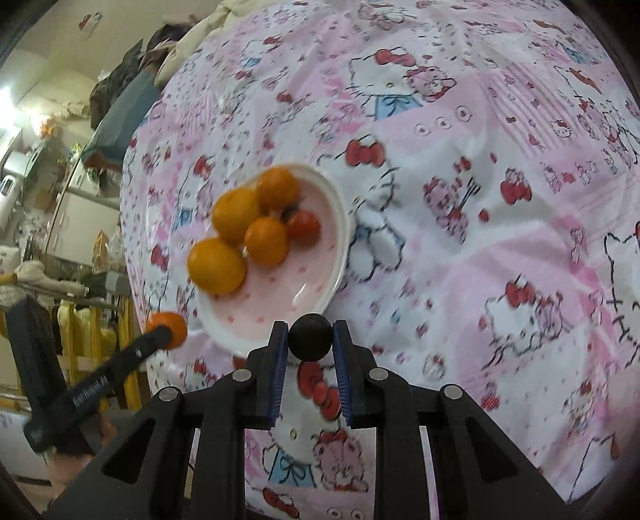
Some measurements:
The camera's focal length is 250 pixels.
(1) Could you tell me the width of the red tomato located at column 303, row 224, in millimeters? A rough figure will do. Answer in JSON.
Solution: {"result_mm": 32}
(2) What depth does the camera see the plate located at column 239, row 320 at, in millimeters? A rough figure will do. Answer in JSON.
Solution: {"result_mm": 245}
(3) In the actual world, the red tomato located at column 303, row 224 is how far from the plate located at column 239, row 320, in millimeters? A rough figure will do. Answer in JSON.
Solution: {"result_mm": 119}
